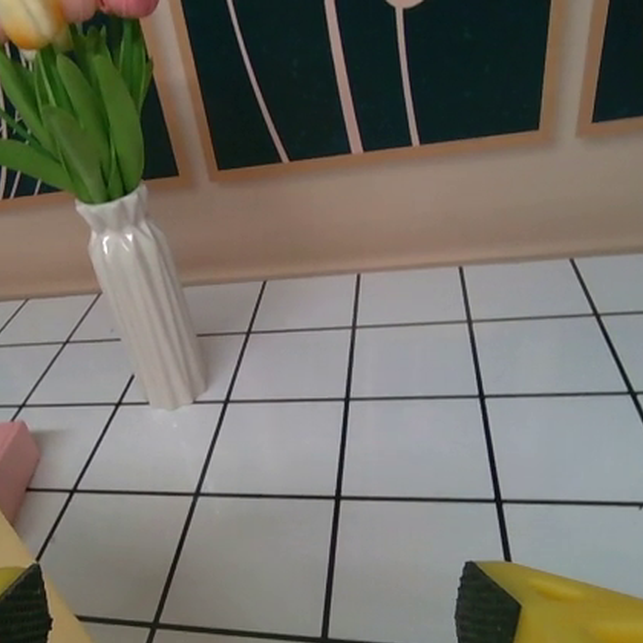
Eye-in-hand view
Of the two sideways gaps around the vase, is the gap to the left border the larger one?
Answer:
No
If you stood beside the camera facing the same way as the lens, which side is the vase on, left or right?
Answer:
Left
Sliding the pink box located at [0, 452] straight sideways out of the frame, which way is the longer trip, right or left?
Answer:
Right
